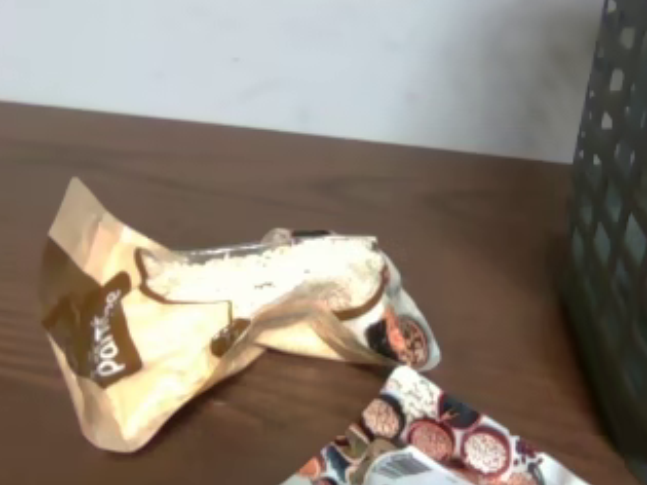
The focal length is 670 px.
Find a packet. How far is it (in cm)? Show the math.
Location: (163, 317)
Edges: (47, 330), (374, 240)
Apparent size = sqrt((374 - 47)**2 + (330 - 240)**2) = 339 px
Real size ~ 16.6 cm
Depth = focal length * real size / apparent size = 670 * 16.6 / 339 = 32.8 cm
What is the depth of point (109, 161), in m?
0.544
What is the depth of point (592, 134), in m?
0.368
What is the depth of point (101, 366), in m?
0.323
